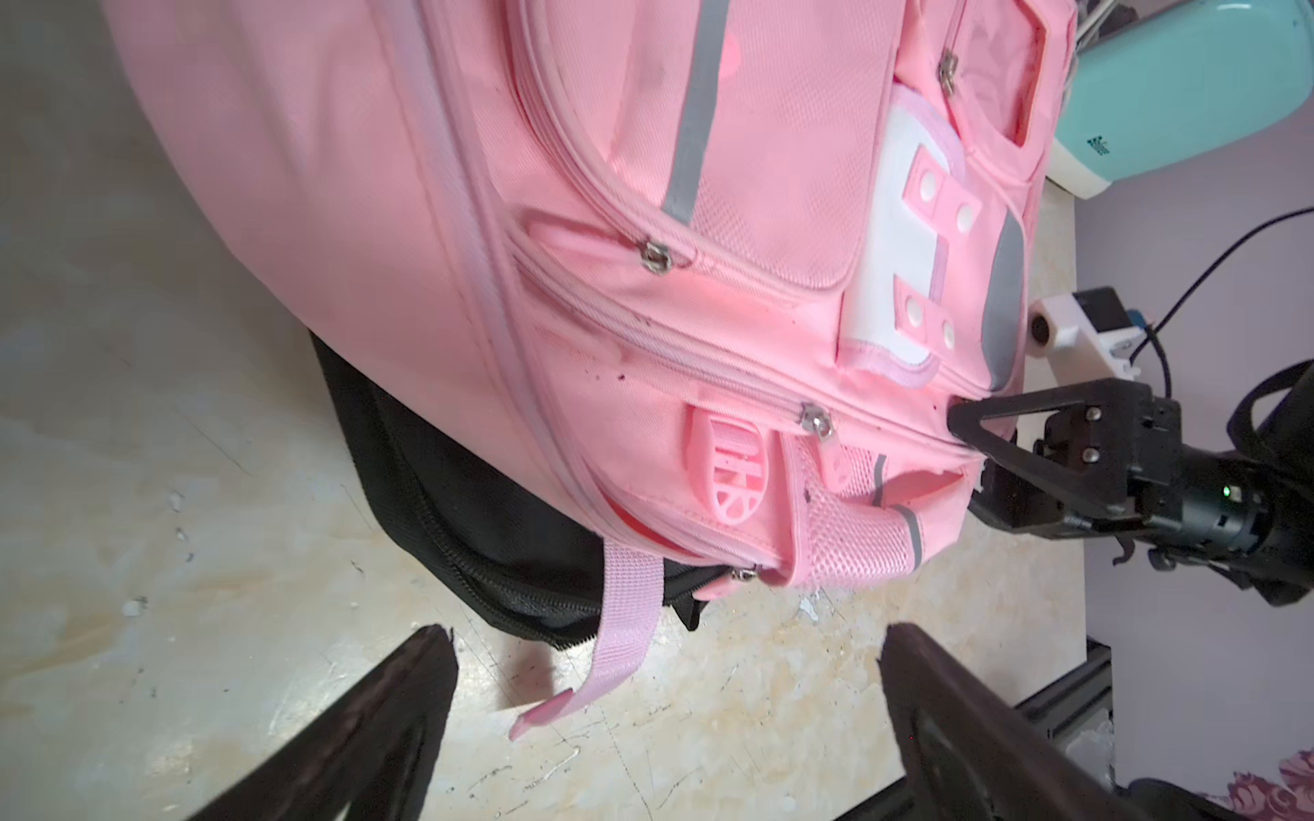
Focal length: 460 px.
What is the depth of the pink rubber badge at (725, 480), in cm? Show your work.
Real size ≈ 3.3 cm
Edges: (721, 522), (732, 417)
Size in the image = √((732 − 721)² + (522 − 417)²) = 106 px
Distance = focal length × real size / size in the image = 460 × 3.3 / 106 = 14.3 cm
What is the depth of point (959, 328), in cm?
24.4
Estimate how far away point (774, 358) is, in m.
0.17
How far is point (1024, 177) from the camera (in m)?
0.27
